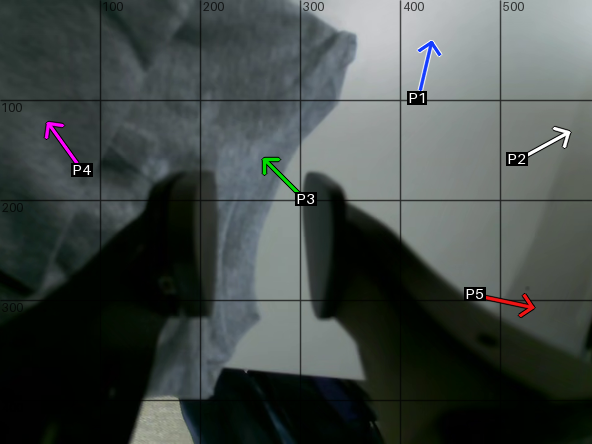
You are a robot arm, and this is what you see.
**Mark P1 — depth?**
Approx. 10.0 in

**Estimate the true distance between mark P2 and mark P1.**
Approx. 9.0 in

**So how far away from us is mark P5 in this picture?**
Approx. 16.5 in

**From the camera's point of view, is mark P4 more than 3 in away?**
Yes

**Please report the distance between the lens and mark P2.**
Approx. 15.0 in

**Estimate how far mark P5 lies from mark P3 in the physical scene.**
Approx. 15.3 in

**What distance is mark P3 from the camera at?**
Approx. 7.9 in

